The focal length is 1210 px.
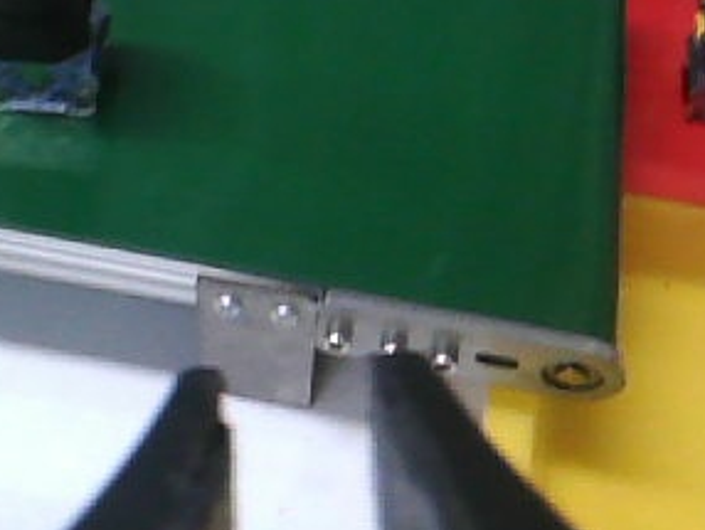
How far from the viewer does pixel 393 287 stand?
1.061ft

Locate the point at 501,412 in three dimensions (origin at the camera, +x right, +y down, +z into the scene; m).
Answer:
(0.042, 0.041, 0.352)

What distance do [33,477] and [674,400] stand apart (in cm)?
19.6

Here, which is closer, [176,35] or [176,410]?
[176,410]

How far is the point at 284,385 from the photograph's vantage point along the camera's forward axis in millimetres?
368

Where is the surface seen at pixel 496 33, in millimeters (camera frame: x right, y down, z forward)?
(45, -71, 372)

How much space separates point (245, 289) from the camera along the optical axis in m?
0.32

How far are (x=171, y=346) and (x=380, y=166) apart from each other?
0.10 metres

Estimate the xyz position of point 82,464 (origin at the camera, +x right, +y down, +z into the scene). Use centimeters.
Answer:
(-8.0, 5.9, 36.7)

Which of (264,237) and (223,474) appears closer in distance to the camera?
(223,474)

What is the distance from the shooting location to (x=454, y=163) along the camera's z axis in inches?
13.61

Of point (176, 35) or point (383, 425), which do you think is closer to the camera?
point (383, 425)

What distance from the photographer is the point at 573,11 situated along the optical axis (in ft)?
1.24

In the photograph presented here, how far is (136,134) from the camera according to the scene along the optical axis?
342mm

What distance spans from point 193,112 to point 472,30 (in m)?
0.09

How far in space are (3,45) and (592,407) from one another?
0.21 meters

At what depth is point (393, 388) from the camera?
107mm

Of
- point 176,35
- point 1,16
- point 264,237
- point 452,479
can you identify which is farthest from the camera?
point 176,35

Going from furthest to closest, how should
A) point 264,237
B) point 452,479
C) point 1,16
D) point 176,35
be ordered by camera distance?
point 176,35 → point 264,237 → point 1,16 → point 452,479

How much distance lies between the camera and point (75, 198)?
329mm

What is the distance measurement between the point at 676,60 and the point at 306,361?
0.20 meters

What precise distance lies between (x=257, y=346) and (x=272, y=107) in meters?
0.07

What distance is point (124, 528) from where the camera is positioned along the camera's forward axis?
0.278 ft
